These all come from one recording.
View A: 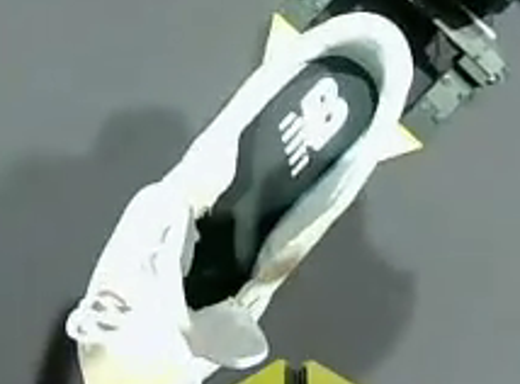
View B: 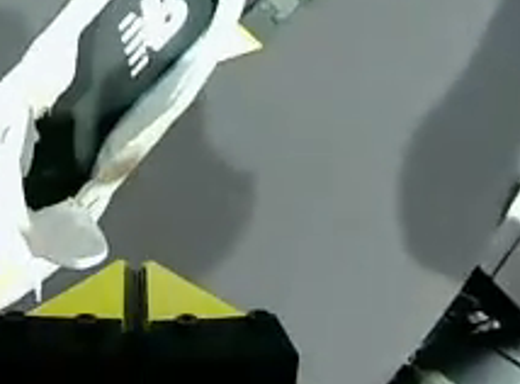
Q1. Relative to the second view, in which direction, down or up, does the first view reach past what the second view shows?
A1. up

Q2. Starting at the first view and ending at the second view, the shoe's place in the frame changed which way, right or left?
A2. left

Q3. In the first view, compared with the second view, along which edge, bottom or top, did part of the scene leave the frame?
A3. bottom

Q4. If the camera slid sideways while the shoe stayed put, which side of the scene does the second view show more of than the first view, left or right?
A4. right

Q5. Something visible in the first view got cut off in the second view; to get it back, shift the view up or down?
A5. up

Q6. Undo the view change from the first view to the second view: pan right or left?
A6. left

